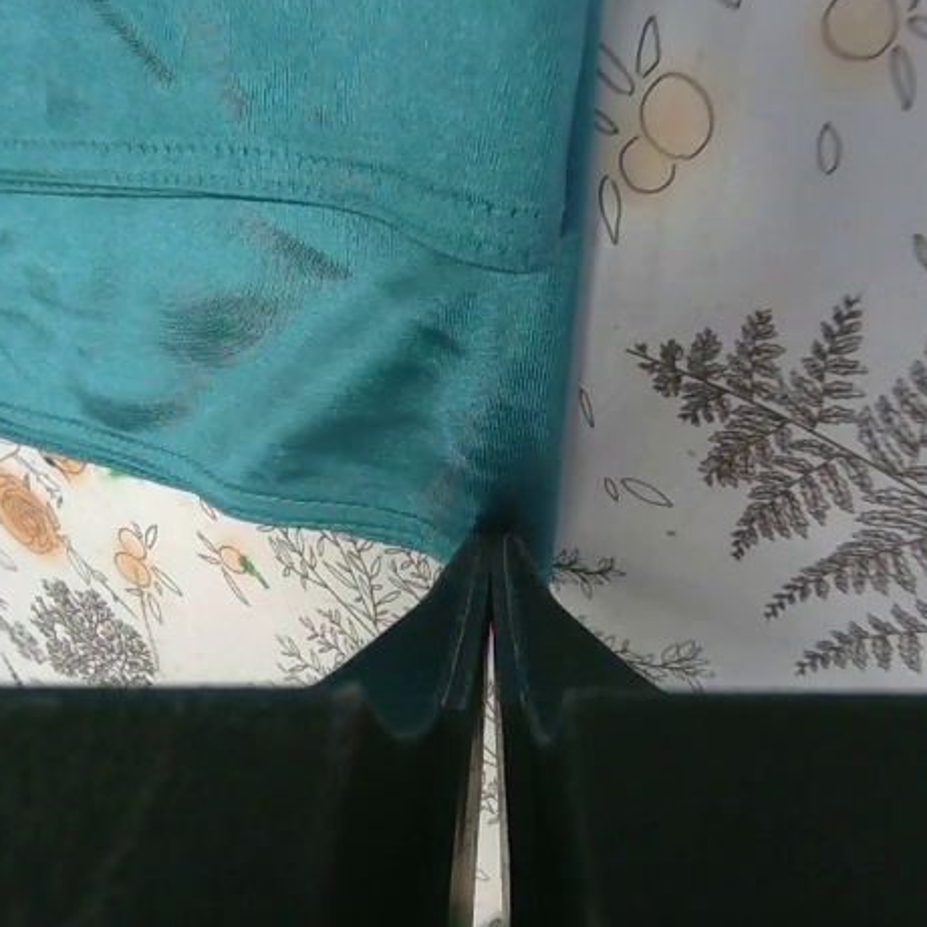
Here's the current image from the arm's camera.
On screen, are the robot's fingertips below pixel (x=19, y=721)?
No.
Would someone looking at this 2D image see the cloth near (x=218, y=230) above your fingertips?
Yes.
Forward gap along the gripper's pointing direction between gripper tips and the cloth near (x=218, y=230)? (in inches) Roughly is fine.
Projected onto the approach axis, the distance from the fingertips to the cloth near (x=218, y=230) comes to 2 in.
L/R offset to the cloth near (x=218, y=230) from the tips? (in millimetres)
Measured left/right from the fingertips, the cloth near (x=218, y=230) sits 52 mm left.
